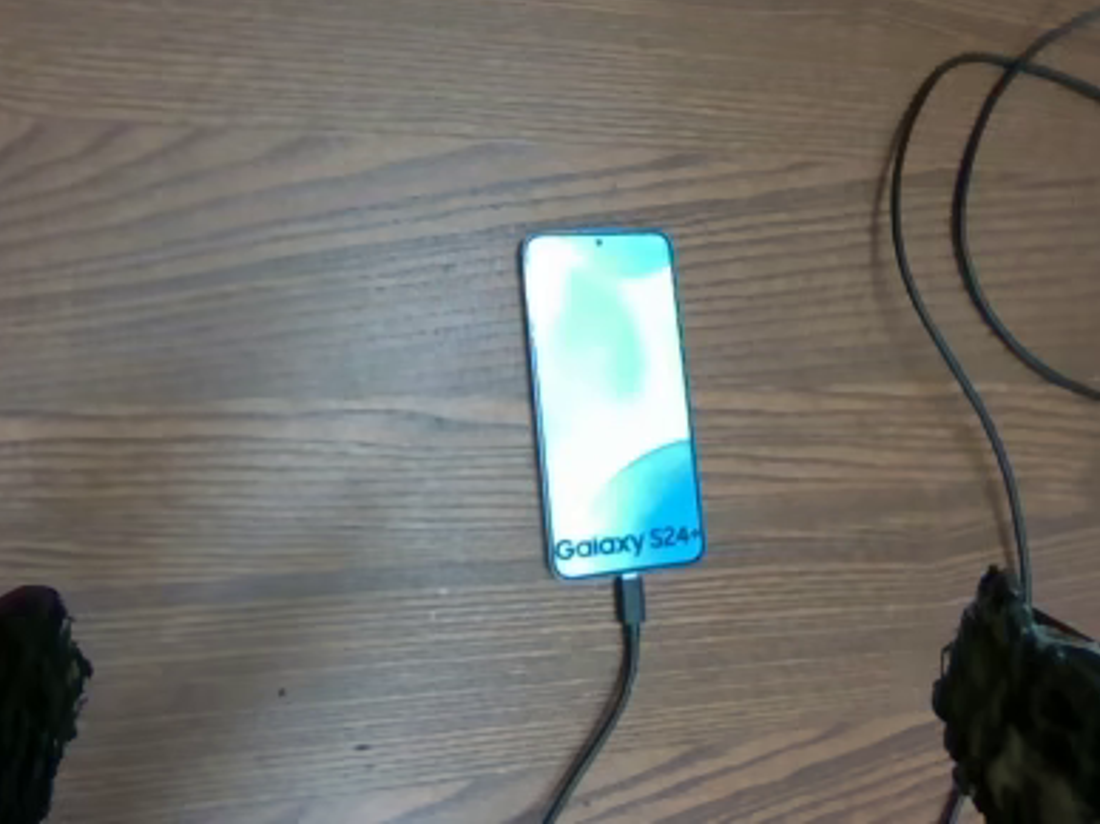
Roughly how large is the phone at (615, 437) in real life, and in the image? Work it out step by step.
True size ~ 15.7 cm
Edge pixels: (596, 232), (628, 571)
Apparent size = sqrt((628 - 596)**2 + (571 - 232)**2) = 341 px
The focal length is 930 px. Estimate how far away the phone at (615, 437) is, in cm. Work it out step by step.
Depth = focal length * true size / apparent size = 930 * 15.7 / 341 = 42.8 cm
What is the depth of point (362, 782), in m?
0.380
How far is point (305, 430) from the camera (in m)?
0.395
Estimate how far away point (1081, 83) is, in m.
0.551
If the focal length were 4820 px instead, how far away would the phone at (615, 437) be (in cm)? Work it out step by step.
Depth = focal length * true size / apparent size = 4820 * 15.7 / 341 = 221.9 cm
